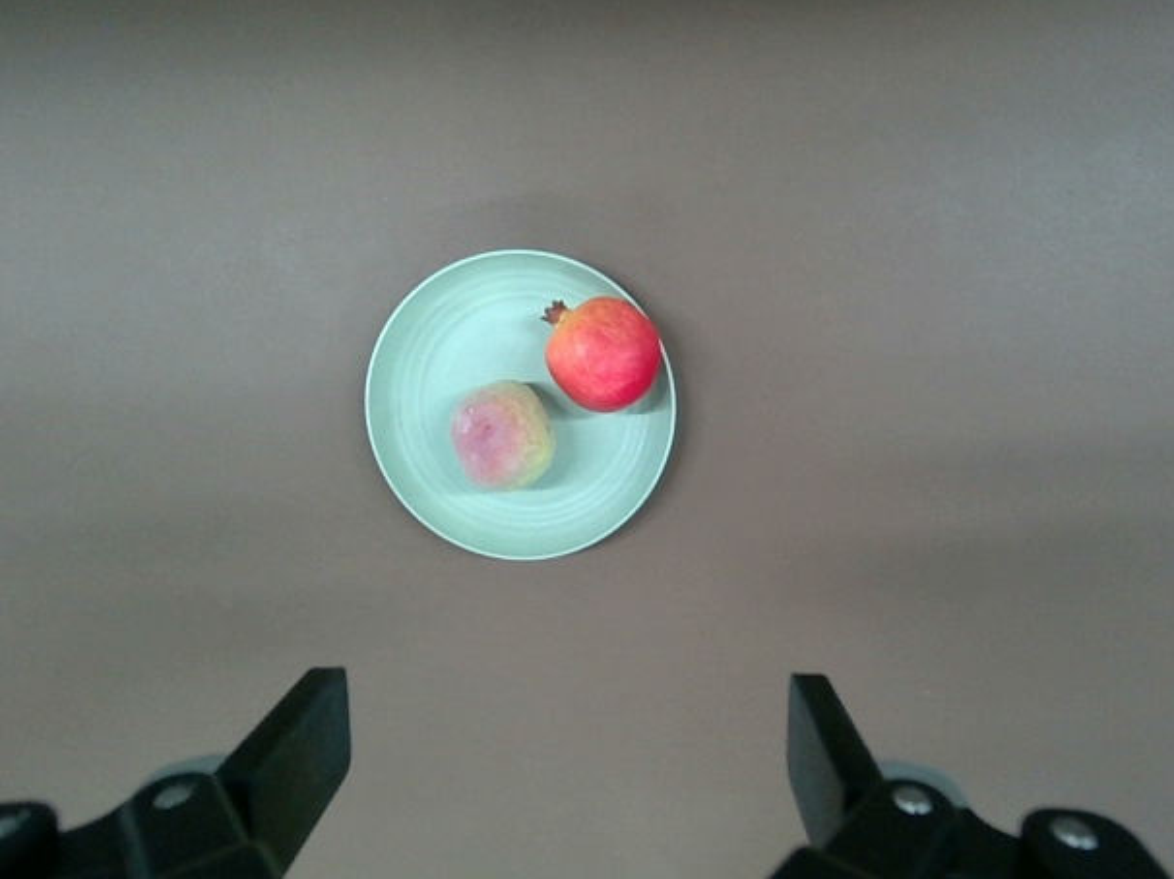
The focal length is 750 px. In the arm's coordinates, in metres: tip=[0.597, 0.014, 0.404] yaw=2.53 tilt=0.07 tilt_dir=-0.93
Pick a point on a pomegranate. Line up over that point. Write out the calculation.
Pomegranate: pixel (603, 353)
Going straight down, the gripper lands at: (643, 448)
Gap right in the picture ≈ -0.023 m
Gap up in the picture ≈ 0.071 m
Picture right, in the arm's axes = (cos(yaw), sin(yaw)) = (cos(2.53), sin(2.53)) = (-0.819, 0.574)
Picture up, in the arm's axes = (-sin(yaw), cos(yaw)) = (-0.574, -0.819)
Move = gap right * picture right + gap up * picture up = -0.023 * (-0.819, 0.574) + 0.071 * (-0.574, -0.819) = (-0.022, -0.071) m
Target = tip + move = (0.597, 0.014) + (-0.022, -0.071) = (0.575, -0.057) m
Length of the move = sqrt((-0.022)^2 + (-0.071)^2) = 0.074 m
Lined up already (within 0.02 m)? 0.074 >= 0.02, so no
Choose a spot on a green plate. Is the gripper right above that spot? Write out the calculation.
Green plate: pixel (582, 492)
Going straight down, the gripper lands at: (643, 448)
Gap right in the picture ≈ -0.046 m
Gap up in the picture ≈ -0.035 m
Picture right, in the arm's axes = (cos(yaw), sin(yaw)) = (cos(2.53), sin(2.53)) = (-0.819, 0.574)
Picture up, in the arm's axes = (-sin(yaw), cos(yaw)) = (-0.574, -0.819)
Move = gap right * picture right + gap up * picture up = -0.046 * (-0.819, 0.574) + (-0.035) * (-0.574, -0.819) = (0.058, 0.002) m
Target = tip + move = (0.597, 0.014) + (0.058, 0.002) = (0.655, 0.016) m
Length of the move = sqrt(0.058^2 + 0.002^2) = 0.058 m
Lined up (within 0.02 m)? 0.058 >= 0.02, so no
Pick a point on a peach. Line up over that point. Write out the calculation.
Peach: pixel (504, 434)
Going straight down, the gripper lands at: (643, 448)
Gap right in the picture ≈ -0.091 m
Gap up in the picture ≈ 0.017 m
Picture right, in the arm's axes = (cos(yaw), sin(yaw)) = (cos(2.53), sin(2.53)) = (-0.819, 0.574)
Picture up, in the arm's axes = (-sin(yaw), cos(yaw)) = (-0.574, -0.819)
Move = gap right * picture right + gap up * picture up = -0.091 * (-0.819, 0.574) + 0.017 * (-0.574, -0.819) = (0.065, -0.066) m
Target = tip + move = (0.597, 0.014) + (0.065, -0.066) = (0.662, -0.052) m
Length of the move = sqrt(0.065^2 + (-0.066)^2) = 0.093 m
Lined up already (within 0.02 m)? 0.093 >= 0.02, so no
